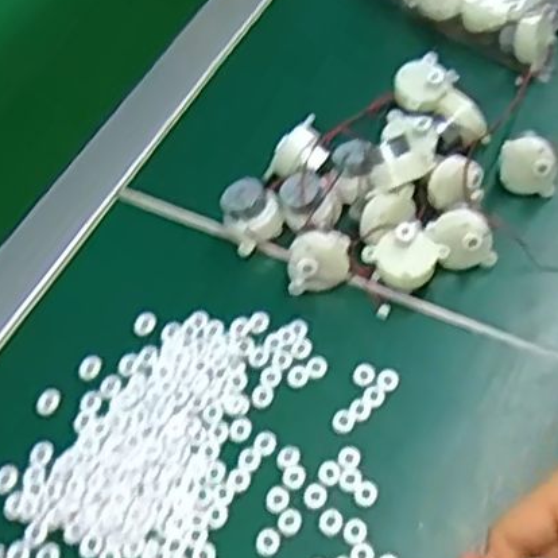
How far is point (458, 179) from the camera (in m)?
0.465
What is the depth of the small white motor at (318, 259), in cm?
44.8
